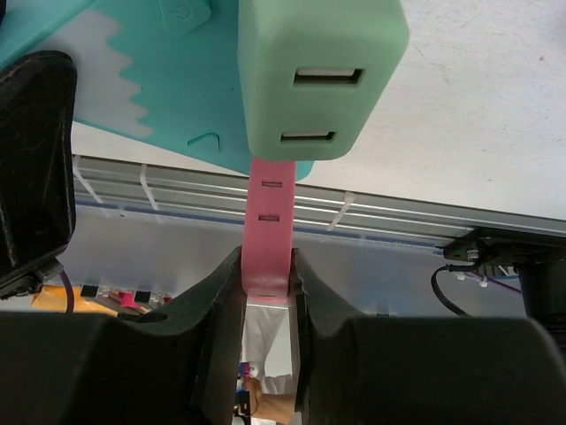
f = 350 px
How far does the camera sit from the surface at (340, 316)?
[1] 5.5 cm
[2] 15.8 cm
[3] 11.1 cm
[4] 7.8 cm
[4]

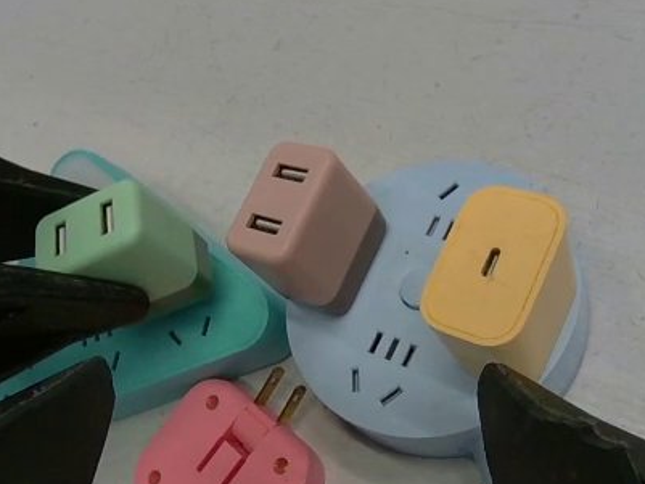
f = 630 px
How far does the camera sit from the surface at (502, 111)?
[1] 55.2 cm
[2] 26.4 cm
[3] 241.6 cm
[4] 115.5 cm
[2]

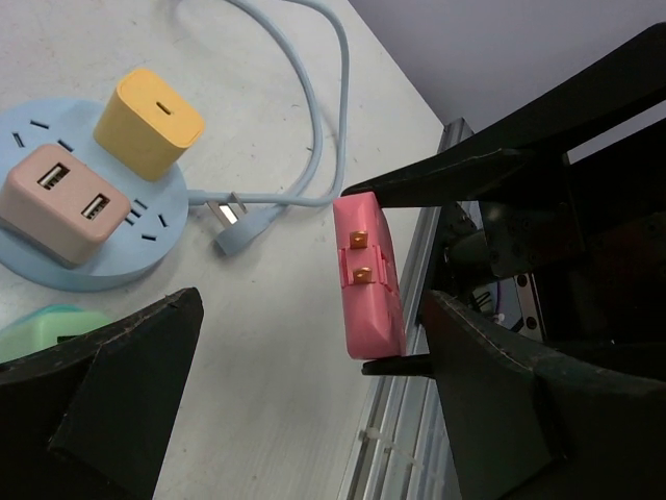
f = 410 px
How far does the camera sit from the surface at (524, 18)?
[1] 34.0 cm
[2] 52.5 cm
[2]

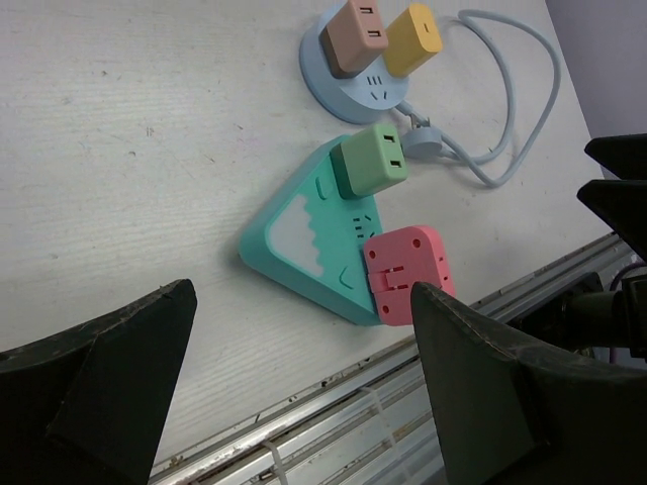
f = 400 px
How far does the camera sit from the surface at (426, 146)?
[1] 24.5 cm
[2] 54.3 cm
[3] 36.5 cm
[3]

